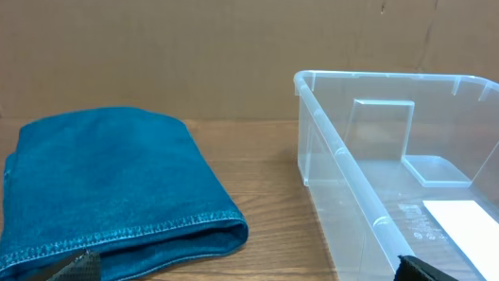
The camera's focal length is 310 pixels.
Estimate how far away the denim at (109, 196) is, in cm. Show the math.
Physical size ≈ 24.3 cm
Endpoints: (4, 191), (232, 203)
Size in pixels = √((232 - 4)² + (203 - 191)²) = 228 px
Distance = focal length · physical size / size in pixels = 310 · 24.3 / 228 = 33.0 cm
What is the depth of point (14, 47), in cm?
53.7
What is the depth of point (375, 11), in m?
0.549
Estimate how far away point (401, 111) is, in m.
0.454
